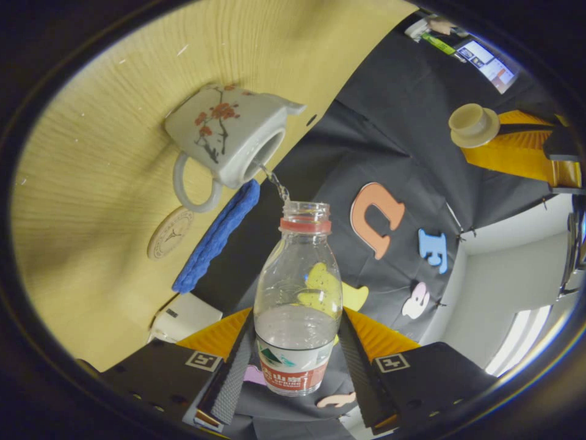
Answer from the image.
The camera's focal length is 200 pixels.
Point (x=287, y=88) has a depth from the camera of 228 millimeters.
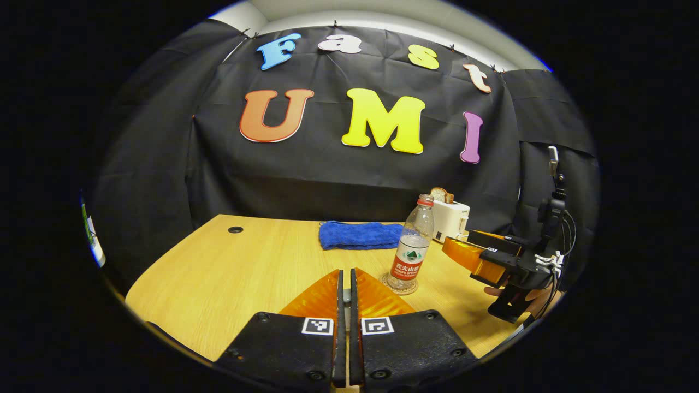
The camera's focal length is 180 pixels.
Point (x=304, y=316) has a depth from the camera of 72 millimeters.
